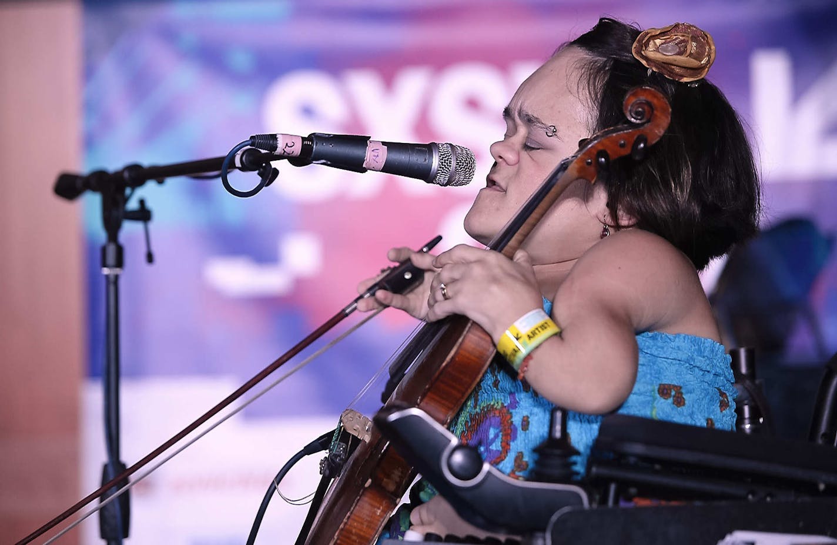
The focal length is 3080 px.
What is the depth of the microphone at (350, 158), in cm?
342.2
